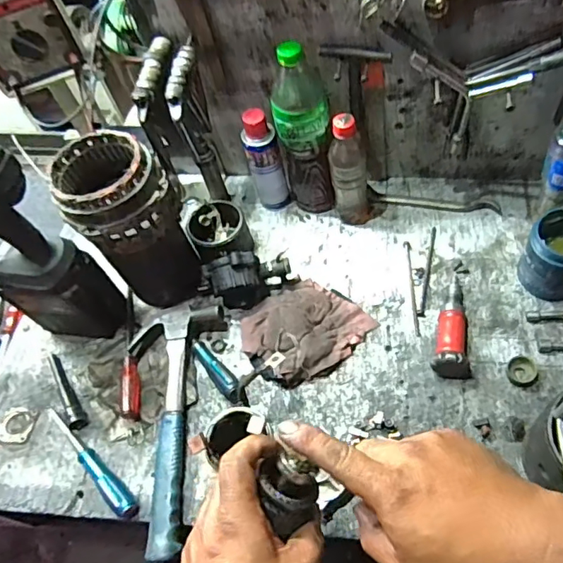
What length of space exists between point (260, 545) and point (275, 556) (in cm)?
1.6

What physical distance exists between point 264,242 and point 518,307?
41.3cm

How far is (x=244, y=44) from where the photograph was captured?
725 millimetres

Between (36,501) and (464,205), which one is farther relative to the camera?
(464,205)

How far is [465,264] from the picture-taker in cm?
76.1

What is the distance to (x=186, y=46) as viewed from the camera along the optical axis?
710 millimetres

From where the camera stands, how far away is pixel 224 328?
0.780 metres

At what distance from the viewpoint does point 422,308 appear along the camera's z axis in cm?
73.3

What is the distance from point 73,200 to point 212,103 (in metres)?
0.291

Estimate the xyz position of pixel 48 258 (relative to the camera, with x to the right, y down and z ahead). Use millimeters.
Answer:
(-281, -25, 681)

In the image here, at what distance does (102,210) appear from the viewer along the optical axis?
639 millimetres

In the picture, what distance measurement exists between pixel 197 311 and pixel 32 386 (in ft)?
0.862

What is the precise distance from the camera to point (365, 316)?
2.409 ft

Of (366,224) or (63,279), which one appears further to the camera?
(366,224)

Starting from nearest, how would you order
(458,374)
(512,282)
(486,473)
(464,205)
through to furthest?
(486,473), (458,374), (512,282), (464,205)

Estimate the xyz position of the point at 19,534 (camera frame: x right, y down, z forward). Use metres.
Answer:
(-0.741, 0.734, 1.543)

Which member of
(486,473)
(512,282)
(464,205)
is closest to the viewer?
(486,473)

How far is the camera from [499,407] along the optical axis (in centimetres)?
63.1

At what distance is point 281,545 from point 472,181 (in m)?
0.712

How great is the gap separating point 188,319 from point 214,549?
44.4 centimetres

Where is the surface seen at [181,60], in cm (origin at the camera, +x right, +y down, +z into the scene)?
(-12.2, -28.0, 69.8)

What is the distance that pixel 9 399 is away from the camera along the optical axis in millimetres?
777

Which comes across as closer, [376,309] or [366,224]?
[376,309]
